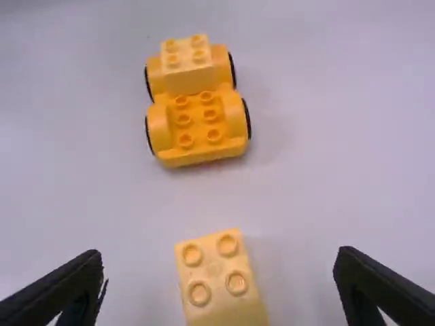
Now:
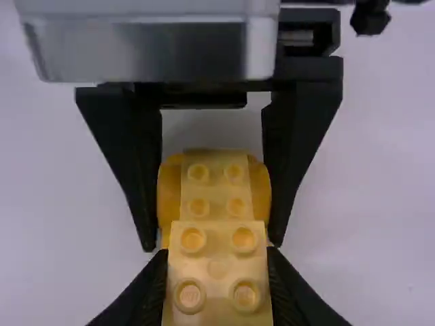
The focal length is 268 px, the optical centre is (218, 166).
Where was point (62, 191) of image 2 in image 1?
[76, 109]
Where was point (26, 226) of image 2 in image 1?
[53, 134]
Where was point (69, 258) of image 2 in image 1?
[87, 145]
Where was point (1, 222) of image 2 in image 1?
[35, 135]
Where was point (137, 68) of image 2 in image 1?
out of view
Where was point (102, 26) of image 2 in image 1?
out of view
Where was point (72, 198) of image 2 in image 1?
[84, 112]
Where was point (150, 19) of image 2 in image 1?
out of view
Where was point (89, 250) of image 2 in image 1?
[101, 138]
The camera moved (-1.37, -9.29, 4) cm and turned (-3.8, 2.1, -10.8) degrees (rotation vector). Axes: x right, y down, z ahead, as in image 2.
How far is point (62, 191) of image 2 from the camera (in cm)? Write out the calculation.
Same point in image 1: (76, 109)
Lens distortion: small
With the camera's turn undone = (76, 109) rotated by (3.8, -2.1, 10.8) degrees = (76, 61)
Disparity in y = 61 - 191 = -130 px
Pixels from centre = 61 - 166 = -105 px
Depth = (focal length · move down - pixels from centre · move ahead) / disparity = (268 · (-9.29) - (-105) · 4) / (-130) = (-2489.72 - (-420)) / (-130) = -2069.72 / (-130) = 15.9 cm
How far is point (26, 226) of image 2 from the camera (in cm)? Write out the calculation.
Same point in image 1: (53, 134)
Lens distortion: small
With the camera's turn undone = (53, 134) rotated by (3.8, -2.1, 10.8) degrees = (48, 82)
Disparity in y = 82 - 226 = -144 px
Pixels from centre = 82 - 166 = -84 px
Depth = (focal length · move down - pixels from centre · move ahead) / disparity = (268 · (-9.29) - (-84) · 4) / (-144) = (-2489.72 - (-336)) / (-144) = -2153.72 / (-144) = 15.0 cm
